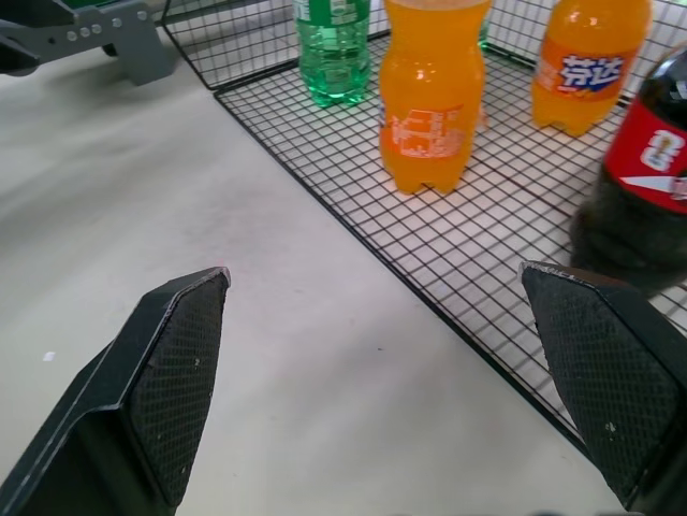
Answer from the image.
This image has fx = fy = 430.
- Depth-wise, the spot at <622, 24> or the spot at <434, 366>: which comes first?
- The spot at <434, 366>.
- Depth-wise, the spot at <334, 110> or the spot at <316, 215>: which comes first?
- The spot at <316, 215> is closest.
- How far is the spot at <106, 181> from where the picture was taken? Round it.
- Somewhere near 34 centimeters.
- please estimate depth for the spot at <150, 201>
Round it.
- I'd estimate 32 centimeters.
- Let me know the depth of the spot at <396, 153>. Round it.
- The camera is 28 centimeters from the spot at <396, 153>.
